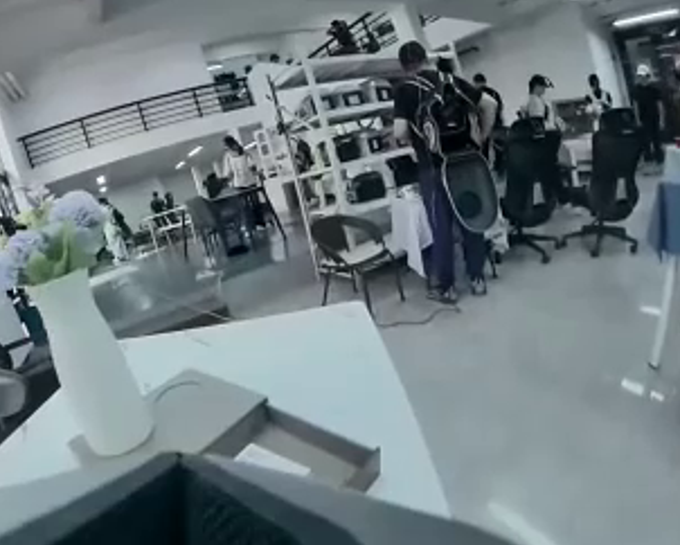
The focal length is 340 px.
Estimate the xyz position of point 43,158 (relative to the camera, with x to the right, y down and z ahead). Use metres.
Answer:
(-3.457, -1.533, 2.988)

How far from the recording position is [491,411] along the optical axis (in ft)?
4.765

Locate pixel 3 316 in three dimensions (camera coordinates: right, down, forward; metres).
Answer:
(-2.414, 0.319, 1.654)

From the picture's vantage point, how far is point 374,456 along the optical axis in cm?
34.3

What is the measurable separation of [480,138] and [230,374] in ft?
7.087

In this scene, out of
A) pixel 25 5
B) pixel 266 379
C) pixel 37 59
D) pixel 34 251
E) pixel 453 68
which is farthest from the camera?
pixel 453 68

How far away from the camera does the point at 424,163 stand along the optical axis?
7.307ft

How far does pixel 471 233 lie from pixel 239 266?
2.092m

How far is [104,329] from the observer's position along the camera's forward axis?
0.326m

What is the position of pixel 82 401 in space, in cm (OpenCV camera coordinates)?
(-28.7, 15.7, 30.0)

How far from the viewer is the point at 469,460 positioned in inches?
47.98

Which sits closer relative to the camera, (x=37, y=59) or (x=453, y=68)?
(x=37, y=59)

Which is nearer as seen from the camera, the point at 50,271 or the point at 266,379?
the point at 50,271

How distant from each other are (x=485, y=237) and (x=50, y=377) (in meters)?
2.791

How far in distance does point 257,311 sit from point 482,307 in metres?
1.675

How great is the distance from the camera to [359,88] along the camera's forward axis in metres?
3.029

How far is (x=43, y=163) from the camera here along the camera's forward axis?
2982 mm

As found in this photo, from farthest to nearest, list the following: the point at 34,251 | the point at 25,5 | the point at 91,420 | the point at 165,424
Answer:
1. the point at 25,5
2. the point at 165,424
3. the point at 91,420
4. the point at 34,251

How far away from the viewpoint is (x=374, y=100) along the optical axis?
3.087 meters

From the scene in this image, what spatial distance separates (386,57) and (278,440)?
335.9 cm

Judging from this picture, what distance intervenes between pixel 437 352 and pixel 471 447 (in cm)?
69.2

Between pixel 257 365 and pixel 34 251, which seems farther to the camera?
pixel 257 365

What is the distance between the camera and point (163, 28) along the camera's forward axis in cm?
219.1
